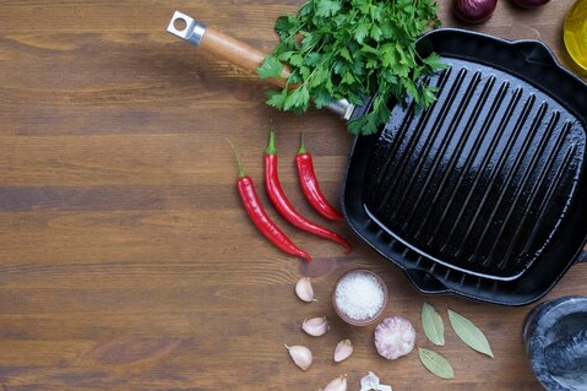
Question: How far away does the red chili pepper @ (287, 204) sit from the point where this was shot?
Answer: ~113.7 centimeters

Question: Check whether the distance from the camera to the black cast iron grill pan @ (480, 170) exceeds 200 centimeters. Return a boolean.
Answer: false

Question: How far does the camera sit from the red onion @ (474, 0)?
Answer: ~109.4 centimeters

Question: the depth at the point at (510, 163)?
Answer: ~112.7 centimeters

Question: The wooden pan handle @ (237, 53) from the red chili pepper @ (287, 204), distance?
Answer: ~16.7 centimeters

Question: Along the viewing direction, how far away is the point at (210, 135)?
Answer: ~114.5 centimeters

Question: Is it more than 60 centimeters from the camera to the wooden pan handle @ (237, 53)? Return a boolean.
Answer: true

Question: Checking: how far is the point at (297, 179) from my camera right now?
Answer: ~114.6 centimeters

